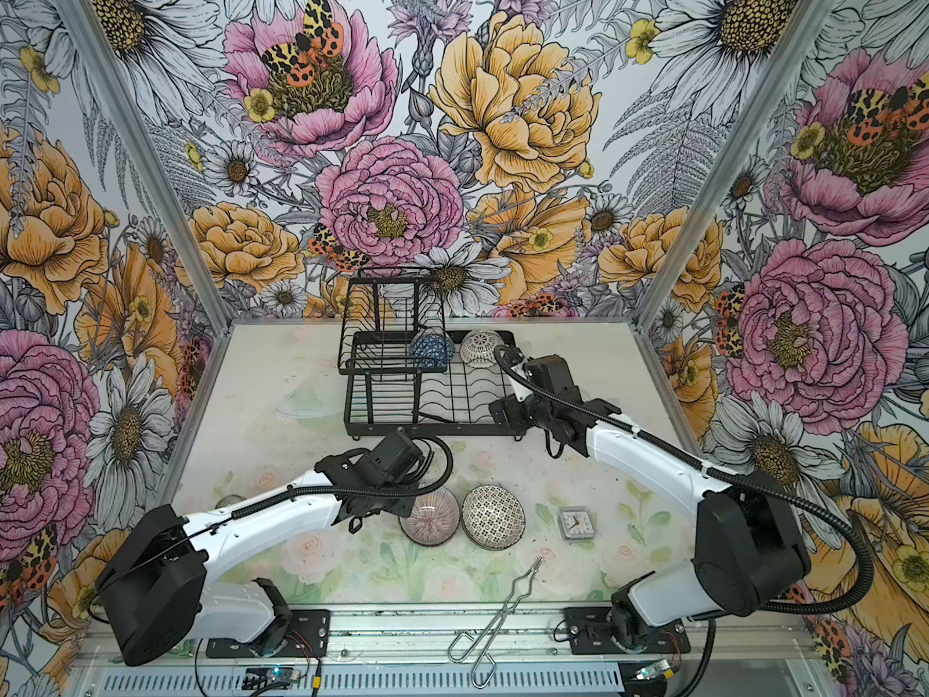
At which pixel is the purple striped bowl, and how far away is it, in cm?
(433, 521), 85.4 cm
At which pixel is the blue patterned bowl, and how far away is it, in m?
(432, 347), 1.132 m
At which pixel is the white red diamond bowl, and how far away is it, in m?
(478, 345), 1.132 m
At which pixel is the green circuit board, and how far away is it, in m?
(254, 678), 0.740 m
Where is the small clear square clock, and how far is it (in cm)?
(576, 523), 85.8 cm
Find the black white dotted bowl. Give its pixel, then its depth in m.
(493, 517), 0.857 m
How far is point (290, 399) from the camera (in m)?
1.076
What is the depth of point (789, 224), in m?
0.796
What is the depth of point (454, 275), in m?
1.168
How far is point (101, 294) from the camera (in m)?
0.797
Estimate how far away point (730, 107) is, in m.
0.861
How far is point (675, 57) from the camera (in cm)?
79.9
